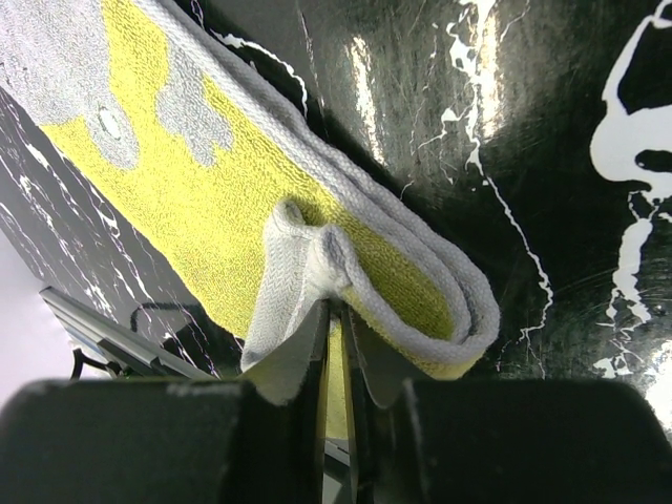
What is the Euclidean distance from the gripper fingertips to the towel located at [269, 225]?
1.5 inches
